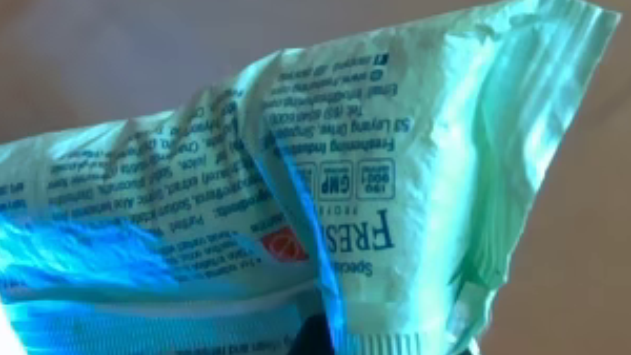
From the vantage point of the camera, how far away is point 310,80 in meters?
0.09

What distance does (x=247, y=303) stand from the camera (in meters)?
0.10

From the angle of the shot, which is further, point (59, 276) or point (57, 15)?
point (57, 15)

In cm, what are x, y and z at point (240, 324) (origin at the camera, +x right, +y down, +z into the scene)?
(-1.0, 2.1, 10.2)

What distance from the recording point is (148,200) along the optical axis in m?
0.10

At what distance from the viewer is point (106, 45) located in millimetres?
214

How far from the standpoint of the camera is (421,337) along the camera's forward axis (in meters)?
0.08

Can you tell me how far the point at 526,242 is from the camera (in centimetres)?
24.0

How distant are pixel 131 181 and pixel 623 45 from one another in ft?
0.55

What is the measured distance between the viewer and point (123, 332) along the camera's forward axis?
0.355 feet

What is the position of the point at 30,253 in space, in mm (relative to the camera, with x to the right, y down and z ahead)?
(-42, 11, 109)

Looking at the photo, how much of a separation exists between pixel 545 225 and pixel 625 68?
0.06 m

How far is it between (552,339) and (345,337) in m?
0.20

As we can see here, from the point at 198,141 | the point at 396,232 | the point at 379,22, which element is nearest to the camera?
the point at 396,232

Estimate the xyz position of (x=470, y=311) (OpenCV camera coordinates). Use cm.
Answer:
(1.9, 1.6, 8.4)

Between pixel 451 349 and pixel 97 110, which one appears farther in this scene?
pixel 97 110

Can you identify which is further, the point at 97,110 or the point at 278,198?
the point at 97,110

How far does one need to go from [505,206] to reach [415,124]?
0.02 metres

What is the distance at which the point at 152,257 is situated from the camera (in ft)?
0.33

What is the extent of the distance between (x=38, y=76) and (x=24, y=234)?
12.6 cm

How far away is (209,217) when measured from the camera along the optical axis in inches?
3.80

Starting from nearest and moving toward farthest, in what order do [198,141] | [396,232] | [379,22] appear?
[396,232] → [198,141] → [379,22]
